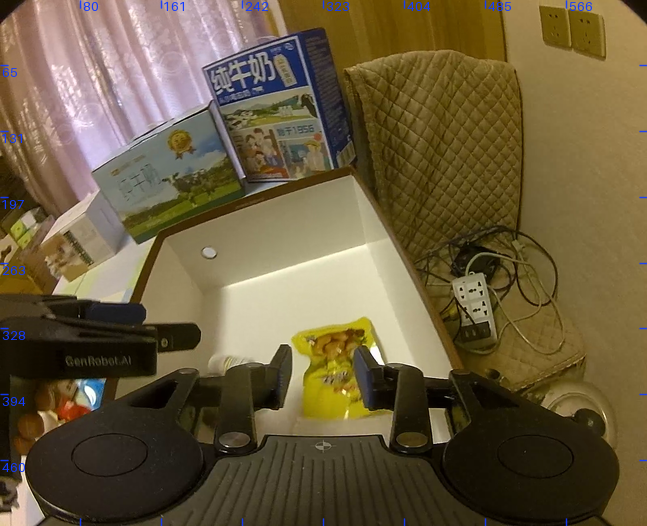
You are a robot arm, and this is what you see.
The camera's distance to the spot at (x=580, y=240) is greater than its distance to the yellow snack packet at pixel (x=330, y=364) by 21.2 cm.
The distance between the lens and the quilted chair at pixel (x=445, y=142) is 56.4 cm.
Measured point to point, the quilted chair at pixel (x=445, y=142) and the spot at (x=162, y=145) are 56.4 cm apart.
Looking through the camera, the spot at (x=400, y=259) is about 21.2 cm away.
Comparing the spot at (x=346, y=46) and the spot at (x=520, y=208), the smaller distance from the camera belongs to the spot at (x=346, y=46).
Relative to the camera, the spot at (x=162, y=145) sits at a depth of 45.1 cm.
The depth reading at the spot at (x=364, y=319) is 30.5 cm.
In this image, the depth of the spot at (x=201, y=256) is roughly 35.8 cm.
